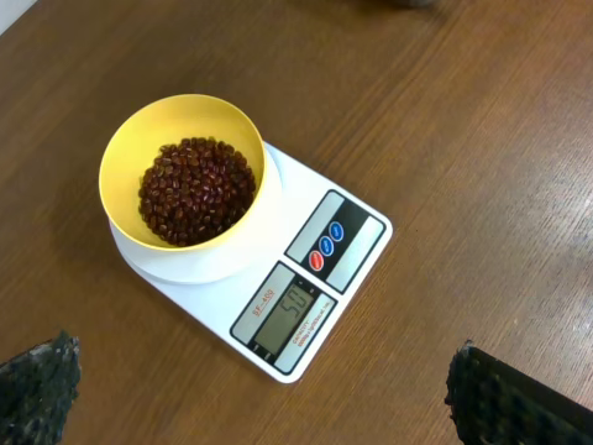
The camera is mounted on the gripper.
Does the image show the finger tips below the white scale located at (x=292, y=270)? Yes
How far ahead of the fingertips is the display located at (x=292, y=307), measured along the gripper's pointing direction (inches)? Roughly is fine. 7in
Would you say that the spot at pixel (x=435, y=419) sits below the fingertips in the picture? Yes
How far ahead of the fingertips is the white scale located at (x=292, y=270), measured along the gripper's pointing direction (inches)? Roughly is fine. 8in
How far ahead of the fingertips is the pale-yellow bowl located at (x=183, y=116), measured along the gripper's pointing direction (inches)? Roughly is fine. 10in
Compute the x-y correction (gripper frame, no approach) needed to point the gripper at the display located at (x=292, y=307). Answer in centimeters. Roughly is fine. 2cm right, then 12cm down
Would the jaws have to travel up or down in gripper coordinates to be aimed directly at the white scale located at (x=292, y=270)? Down
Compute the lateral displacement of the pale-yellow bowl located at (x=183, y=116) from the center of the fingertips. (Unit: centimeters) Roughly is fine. 7cm left
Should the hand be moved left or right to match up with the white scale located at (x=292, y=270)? Right
